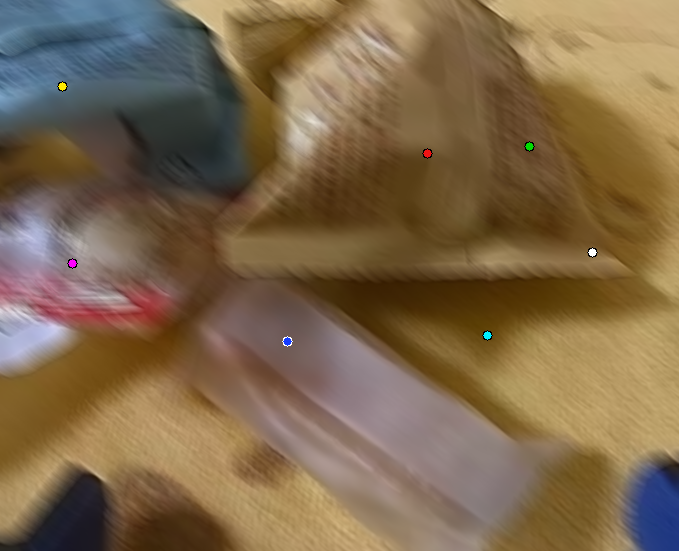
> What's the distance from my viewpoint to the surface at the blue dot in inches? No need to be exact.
5
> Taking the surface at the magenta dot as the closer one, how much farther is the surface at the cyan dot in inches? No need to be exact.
1
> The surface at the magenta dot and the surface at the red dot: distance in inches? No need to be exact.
3
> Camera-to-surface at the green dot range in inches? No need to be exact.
5
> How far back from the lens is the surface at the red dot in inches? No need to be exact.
5
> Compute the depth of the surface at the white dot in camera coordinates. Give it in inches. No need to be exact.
5
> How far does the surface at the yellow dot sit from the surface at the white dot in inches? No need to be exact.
5
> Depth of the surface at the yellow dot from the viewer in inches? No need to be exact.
5
